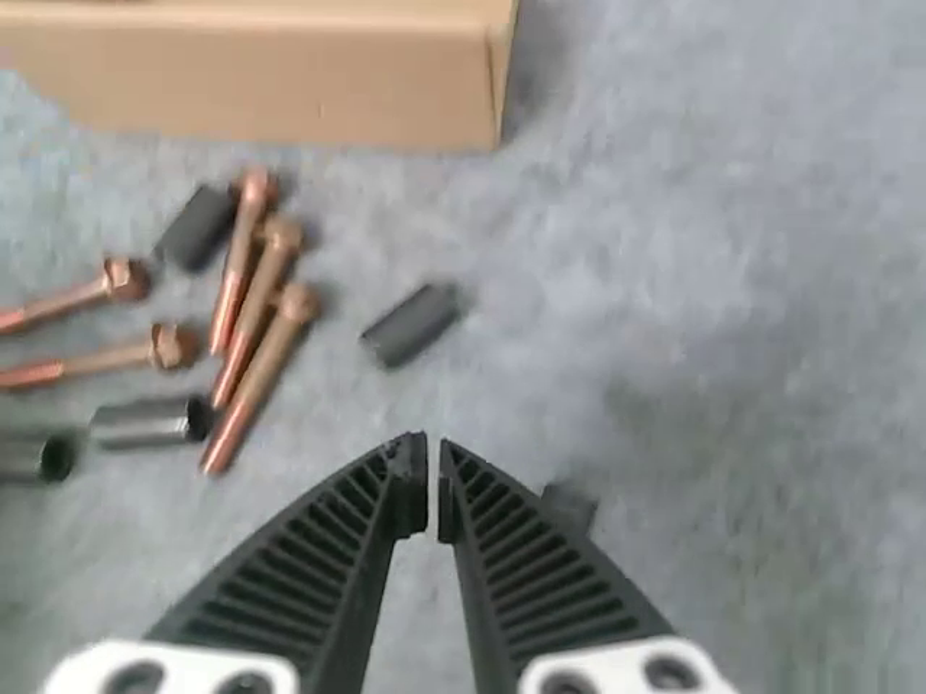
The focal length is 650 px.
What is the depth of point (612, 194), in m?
0.254
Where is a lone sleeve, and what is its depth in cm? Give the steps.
Pixel: (408, 320)
Opposite edges: (400, 303), (432, 341)
Size in pixels = sqrt((432 - 400)^2 + (341 - 303)^2) = 50 px
Actual size ≈ 1.7 cm
Depth = focal length * actual size / size in pixels = 650 * 1.7 / 50 = 22.1 cm
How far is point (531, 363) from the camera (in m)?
0.235
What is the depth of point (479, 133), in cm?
23.9
